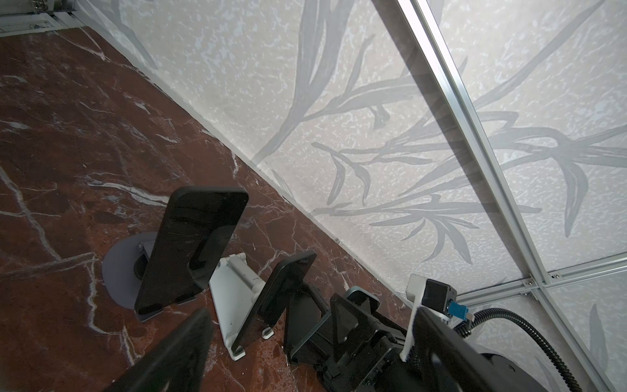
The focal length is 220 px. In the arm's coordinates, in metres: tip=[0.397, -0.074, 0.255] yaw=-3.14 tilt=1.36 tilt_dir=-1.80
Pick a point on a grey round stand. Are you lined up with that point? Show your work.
Grey round stand: at (116, 268)
Where the gripper would land if it went straight down: (120, 386)
Gap right in the image ≈ -0.054 m
Gap up in the image ≈ 0.090 m
Image right, in the arm's axes = (cos(yaw), sin(yaw)) = (cos(-3.14), sin(-3.14)) = (-1.000, -0.002)
Image up, in the arm's axes = (-sin(yaw), cos(yaw)) = (0.002, -1.000)
Move = gap right × image right + gap up × image up = -0.054 × (-1.000, -0.002) + 0.090 × (0.002, -1.000) = (0.054, -0.090) m
New position = tip + move = (0.397, -0.074) + (0.054, -0.090) = (0.451, -0.164) m
Length of the move = √(0.054² + (-0.090)²) = 0.105 m
Lined up (within 0.02 m)? 0.105 ≥ 0.02, so no
